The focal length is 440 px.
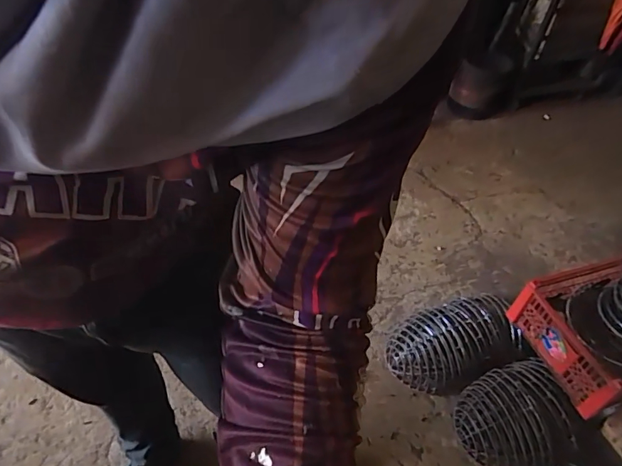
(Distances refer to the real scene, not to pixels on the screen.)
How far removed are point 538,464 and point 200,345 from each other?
90.5cm

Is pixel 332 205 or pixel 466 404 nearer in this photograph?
pixel 332 205

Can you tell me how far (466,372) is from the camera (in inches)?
44.76

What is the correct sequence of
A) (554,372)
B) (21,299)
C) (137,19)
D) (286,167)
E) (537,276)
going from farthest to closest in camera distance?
(537,276), (554,372), (21,299), (286,167), (137,19)

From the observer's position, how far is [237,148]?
0.232 meters

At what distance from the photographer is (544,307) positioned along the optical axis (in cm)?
105.2

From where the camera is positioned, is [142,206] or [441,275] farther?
[441,275]

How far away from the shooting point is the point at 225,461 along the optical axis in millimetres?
264

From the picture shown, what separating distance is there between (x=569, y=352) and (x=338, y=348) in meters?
0.952

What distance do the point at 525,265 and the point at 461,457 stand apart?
0.707m

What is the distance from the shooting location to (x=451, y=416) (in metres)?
1.131

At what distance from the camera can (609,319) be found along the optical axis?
105.9 cm

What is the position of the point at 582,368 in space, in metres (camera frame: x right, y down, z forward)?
(0.615, 0.307, 0.977)

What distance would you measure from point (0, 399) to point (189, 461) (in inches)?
20.21

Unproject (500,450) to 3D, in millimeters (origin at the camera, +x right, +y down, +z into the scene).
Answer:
(450, 516, 1018)

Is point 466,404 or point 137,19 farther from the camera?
point 466,404

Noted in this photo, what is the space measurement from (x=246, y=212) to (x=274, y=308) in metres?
0.063

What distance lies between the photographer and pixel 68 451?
104.0 centimetres

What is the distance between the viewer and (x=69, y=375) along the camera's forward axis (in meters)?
0.698

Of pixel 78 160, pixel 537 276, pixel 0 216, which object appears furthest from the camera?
pixel 537 276

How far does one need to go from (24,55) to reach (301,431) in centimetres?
21.9

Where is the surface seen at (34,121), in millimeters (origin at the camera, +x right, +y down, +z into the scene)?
(-96, -38, 159)

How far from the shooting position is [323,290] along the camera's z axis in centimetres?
27.1
